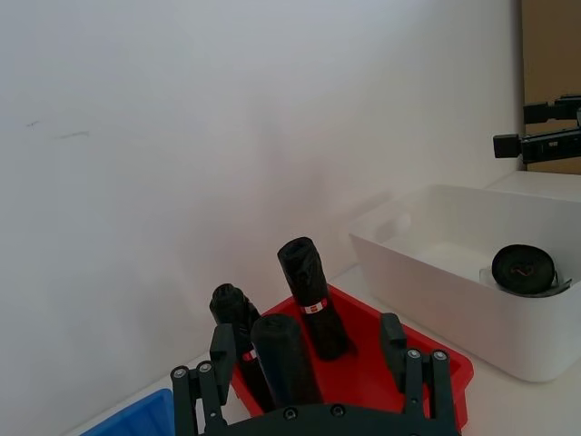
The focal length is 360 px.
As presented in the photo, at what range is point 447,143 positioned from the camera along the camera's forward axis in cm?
70.8

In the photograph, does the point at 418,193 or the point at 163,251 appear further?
the point at 418,193

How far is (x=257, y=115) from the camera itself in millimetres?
516

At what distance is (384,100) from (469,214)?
0.783 ft

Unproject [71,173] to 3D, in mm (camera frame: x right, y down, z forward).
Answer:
(-259, -46, 417)

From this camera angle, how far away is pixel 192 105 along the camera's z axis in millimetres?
472

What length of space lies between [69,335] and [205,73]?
37.6 centimetres

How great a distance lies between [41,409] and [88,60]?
426 millimetres

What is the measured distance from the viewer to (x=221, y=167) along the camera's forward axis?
0.504 meters

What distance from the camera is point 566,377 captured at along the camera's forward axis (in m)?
0.347

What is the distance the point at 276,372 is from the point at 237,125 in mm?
342

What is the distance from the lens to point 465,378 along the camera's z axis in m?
0.304

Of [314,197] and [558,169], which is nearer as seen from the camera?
[314,197]

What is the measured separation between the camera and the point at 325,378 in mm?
429

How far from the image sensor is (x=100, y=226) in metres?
0.440

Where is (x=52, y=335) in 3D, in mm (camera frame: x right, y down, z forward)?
(-293, 149, 432)

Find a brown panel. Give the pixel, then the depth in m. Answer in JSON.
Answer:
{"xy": [553, 54], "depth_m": 0.676}
